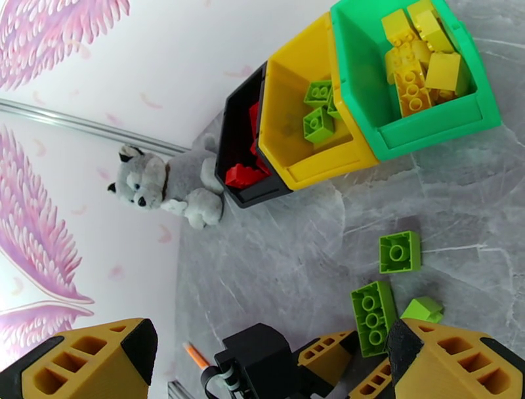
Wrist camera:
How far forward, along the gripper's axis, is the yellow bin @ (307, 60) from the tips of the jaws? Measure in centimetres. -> Still 32.1 centimetres.
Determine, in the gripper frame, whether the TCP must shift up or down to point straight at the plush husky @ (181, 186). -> It's down.
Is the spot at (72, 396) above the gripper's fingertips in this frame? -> No.
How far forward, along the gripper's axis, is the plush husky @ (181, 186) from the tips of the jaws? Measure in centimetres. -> Still 39.6 centimetres.
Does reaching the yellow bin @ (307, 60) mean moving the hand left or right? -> That's right.
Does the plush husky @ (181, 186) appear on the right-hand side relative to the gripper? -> No
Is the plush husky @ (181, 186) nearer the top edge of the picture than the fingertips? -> Yes.
